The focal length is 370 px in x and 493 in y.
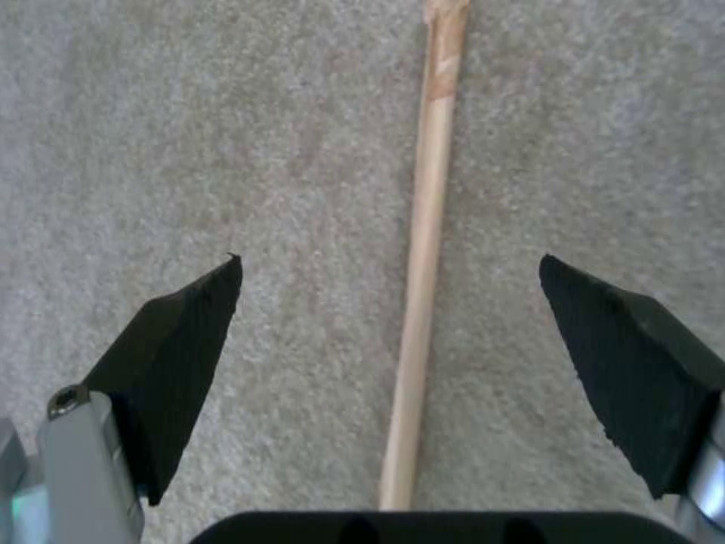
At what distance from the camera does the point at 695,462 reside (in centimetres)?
7.0

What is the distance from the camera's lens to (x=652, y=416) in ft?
0.25

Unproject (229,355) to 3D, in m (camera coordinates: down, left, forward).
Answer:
(0.034, 0.074, 0.201)

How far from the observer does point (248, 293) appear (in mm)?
201

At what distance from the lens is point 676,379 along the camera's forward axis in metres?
0.07

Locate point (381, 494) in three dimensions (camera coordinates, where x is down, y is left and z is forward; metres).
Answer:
(0.075, -0.008, 0.164)

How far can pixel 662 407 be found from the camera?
7.5 centimetres

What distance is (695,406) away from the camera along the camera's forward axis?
0.223ft

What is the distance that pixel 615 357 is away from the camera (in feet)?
0.29

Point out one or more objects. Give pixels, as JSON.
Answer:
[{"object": "stick", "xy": [424, 256]}]

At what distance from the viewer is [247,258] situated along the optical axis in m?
0.20

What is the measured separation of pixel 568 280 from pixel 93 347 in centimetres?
27.7
